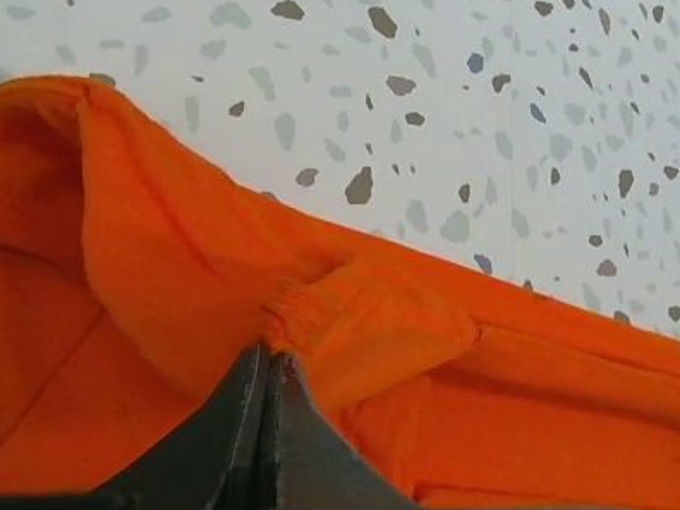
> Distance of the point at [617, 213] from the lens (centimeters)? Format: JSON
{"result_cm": 46.9}
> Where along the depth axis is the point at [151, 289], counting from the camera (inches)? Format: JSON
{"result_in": 8.8}
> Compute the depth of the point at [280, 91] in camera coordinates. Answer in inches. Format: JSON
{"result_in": 13.3}
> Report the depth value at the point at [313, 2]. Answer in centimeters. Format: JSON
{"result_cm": 35.9}
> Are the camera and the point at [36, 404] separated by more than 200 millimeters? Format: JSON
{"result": true}
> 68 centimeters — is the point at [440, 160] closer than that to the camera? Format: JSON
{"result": true}
